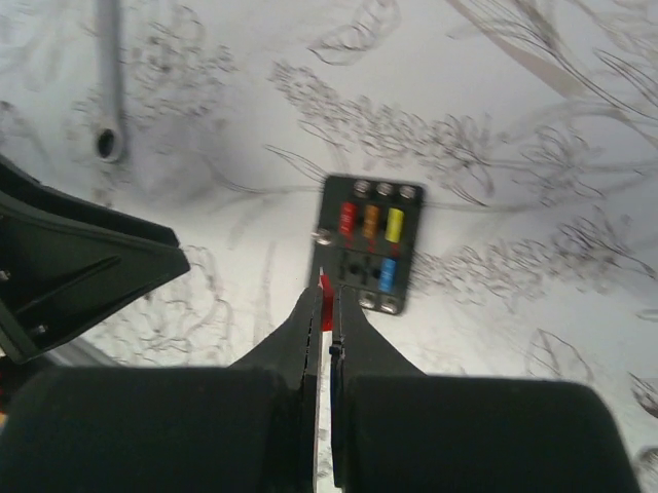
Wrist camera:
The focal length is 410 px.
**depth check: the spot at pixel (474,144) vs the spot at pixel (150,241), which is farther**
spot at pixel (474,144)

